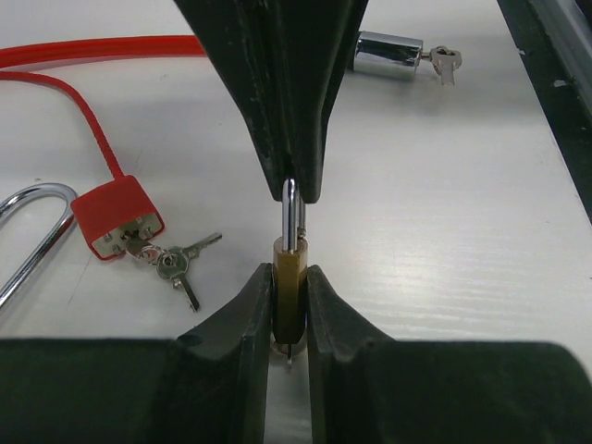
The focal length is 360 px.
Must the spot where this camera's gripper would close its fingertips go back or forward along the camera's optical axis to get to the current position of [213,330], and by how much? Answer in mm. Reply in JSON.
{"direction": "back", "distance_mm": 69}

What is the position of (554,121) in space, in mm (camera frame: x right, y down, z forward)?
(168, -70, 233)

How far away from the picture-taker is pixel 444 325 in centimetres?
14.7

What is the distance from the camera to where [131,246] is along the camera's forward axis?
6.53 inches

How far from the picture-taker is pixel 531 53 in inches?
10.90

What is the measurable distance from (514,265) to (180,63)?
0.252 metres

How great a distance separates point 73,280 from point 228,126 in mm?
120

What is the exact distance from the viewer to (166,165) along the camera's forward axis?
0.205m

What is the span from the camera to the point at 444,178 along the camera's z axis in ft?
0.621

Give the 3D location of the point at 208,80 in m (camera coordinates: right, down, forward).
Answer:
(-0.063, -0.103, 0.250)

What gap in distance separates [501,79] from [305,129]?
7.92 inches

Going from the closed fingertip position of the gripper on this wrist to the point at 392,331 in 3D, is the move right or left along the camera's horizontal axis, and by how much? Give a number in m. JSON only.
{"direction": "right", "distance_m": 0.042}

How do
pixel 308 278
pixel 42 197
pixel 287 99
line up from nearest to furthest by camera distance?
1. pixel 287 99
2. pixel 308 278
3. pixel 42 197

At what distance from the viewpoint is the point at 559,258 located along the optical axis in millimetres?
160

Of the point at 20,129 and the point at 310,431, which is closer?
the point at 310,431

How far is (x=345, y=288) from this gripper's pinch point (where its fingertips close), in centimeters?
2.7

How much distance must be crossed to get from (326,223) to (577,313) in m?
0.112

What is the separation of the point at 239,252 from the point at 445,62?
166 millimetres

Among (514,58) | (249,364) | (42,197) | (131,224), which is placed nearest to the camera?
(249,364)

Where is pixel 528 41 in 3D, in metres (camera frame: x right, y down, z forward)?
(0.186, -0.150, 0.286)

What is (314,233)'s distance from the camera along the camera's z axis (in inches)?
6.86

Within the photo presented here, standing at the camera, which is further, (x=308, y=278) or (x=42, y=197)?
(x=42, y=197)

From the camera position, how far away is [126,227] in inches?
6.45

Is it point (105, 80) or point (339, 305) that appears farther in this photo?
point (105, 80)

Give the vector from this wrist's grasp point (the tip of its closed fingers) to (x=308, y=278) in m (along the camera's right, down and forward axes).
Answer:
(0.007, -0.001, -0.026)

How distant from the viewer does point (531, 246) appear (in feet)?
0.540

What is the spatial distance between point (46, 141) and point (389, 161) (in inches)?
8.31
